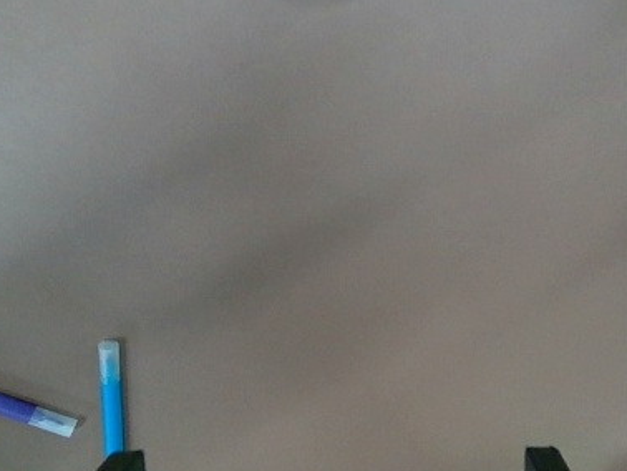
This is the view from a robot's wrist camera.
Q1. Point (559,196) is how far from the camera in cm? A rough figure will do. Digits only.
A1. 48

Q2. How distant is point (29,378) from the blue marker at (110,398) in cm? A rough figure will do. Digits only.
A2. 7

Q3. Less than 30 centimetres from the camera: is that where point (334,294) is?
A3. no

